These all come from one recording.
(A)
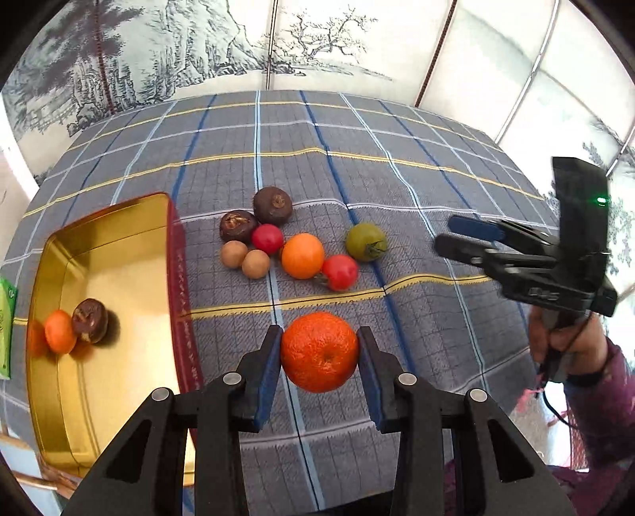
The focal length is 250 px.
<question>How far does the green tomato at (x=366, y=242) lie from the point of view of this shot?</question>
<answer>Depth: 214 mm.</answer>
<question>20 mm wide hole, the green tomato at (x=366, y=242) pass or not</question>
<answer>nope</answer>
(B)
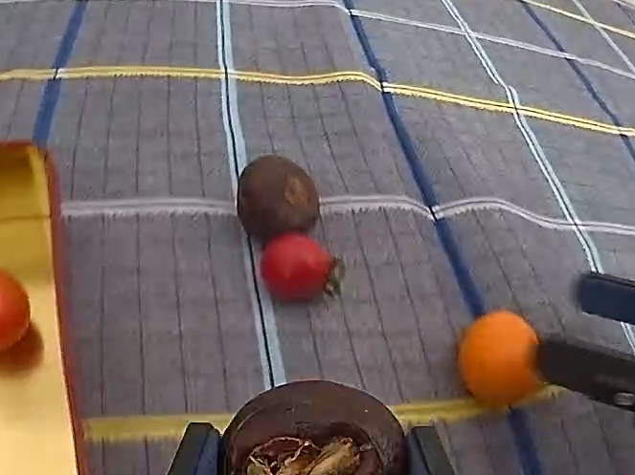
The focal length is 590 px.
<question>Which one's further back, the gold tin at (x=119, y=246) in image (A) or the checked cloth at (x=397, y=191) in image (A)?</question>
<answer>Looks like the checked cloth.</answer>
